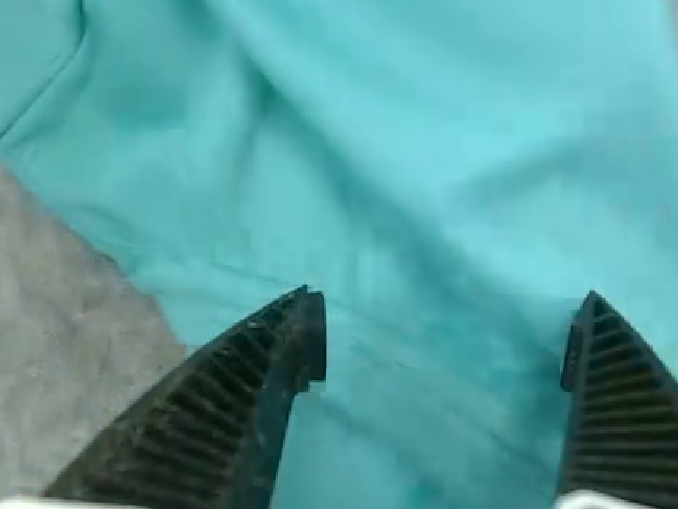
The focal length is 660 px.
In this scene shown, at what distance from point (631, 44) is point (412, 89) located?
45 millimetres

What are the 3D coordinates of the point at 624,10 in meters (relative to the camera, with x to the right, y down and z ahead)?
(0.058, -0.049, 0.131)

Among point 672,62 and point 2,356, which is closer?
point 672,62

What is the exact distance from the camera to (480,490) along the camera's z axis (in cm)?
15.5

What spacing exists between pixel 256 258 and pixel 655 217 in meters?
0.088

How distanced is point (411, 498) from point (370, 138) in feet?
0.281

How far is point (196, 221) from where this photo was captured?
152 mm

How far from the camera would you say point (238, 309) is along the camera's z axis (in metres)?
0.154

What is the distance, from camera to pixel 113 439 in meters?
0.094

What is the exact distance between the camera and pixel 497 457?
0.501 feet

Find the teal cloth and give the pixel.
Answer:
[417, 126]

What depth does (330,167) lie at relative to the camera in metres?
0.147

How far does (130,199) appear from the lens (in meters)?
0.150

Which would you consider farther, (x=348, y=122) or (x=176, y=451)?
(x=348, y=122)

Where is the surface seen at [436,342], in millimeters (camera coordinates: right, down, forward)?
(22, 20, 152)

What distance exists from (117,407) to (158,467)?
89mm

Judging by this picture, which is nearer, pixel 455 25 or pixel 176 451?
pixel 176 451

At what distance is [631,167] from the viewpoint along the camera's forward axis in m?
0.137
